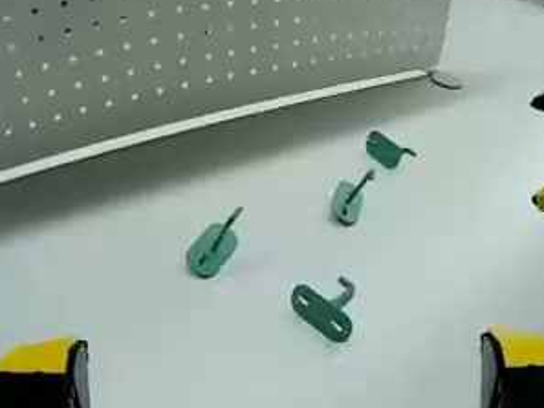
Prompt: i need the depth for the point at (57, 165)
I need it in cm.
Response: about 34.3 cm

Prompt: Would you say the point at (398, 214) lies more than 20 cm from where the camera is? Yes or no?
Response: yes

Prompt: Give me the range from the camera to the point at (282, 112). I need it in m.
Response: about 0.426 m

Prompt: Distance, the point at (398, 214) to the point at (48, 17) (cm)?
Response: about 33.6 cm

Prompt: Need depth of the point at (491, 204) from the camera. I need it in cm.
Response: about 31.6 cm

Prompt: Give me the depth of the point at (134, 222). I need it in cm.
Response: about 29.3 cm

